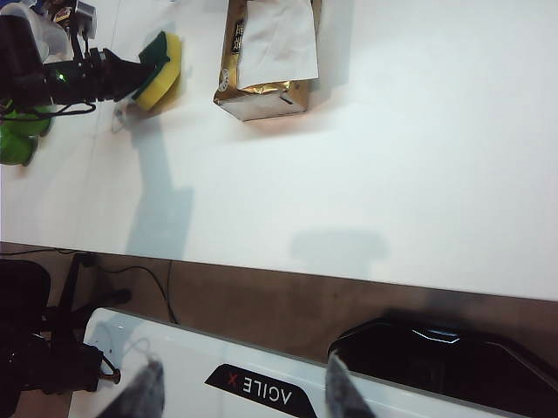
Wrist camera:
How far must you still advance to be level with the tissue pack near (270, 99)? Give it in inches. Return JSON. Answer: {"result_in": 14.0}
